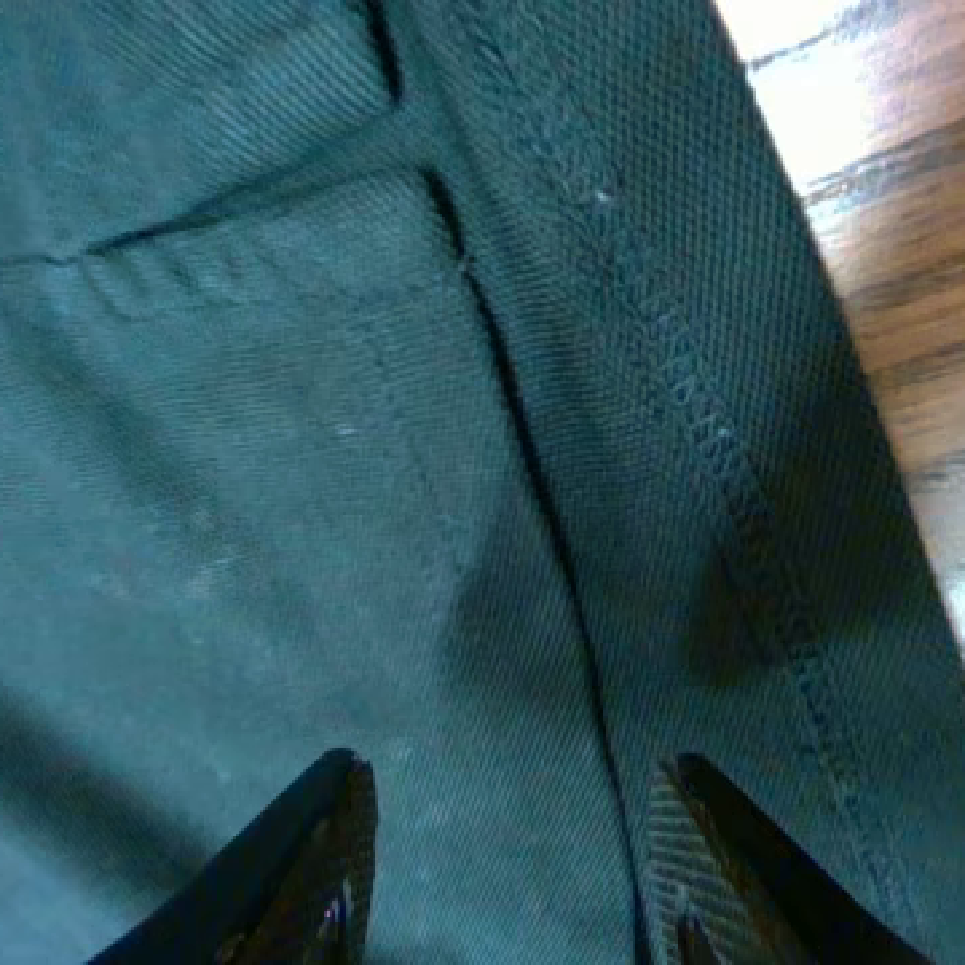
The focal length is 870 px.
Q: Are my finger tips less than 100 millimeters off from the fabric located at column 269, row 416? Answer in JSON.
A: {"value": true}
